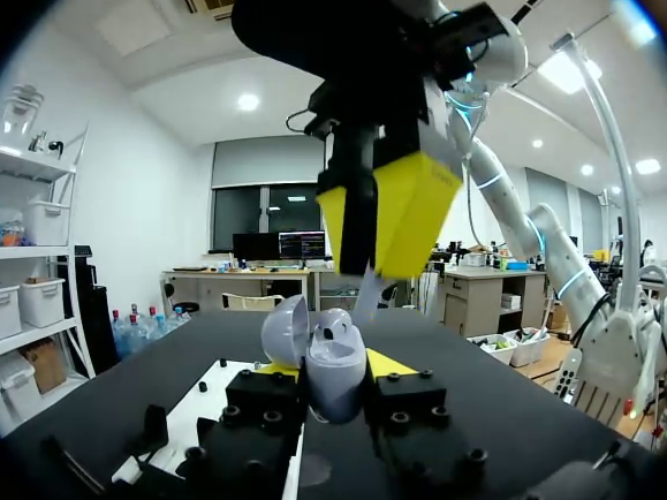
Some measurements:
Roughly how far is the small pale earbud located at (366, 301) from point (182, 242) in the actual scene? In cm, please. Use a full sentence.
Going straight from the small pale earbud located at (366, 301) to point (182, 242) covers 330.1 cm.
Camera distance of the small pale earbud located at (366, 301)? In cm, please. Use a full sentence.
The small pale earbud located at (366, 301) is at a depth of 8.5 cm.
how far away is point (389, 209) from the camera in this shot
In cm, please. Use a full sentence.
The depth of point (389, 209) is 7.0 cm.
Let me know the depth of point (419, 243). In cm, please. Use a full sentence.
In camera coordinates, point (419, 243) has a depth of 7.3 cm.
When you look at this picture and think about how far things are from the camera, which would you say is nearer, point (194, 360) or point (512, 350)? Use a full sentence.
Out of point (194, 360) and point (512, 350), closest to the camera is point (194, 360).
Is point (270, 127) nearer the camera than point (166, 145), or is it the reverse? Use a full sentence.
In this photo, of point (270, 127) and point (166, 145), the one closer to the camera is point (166, 145).
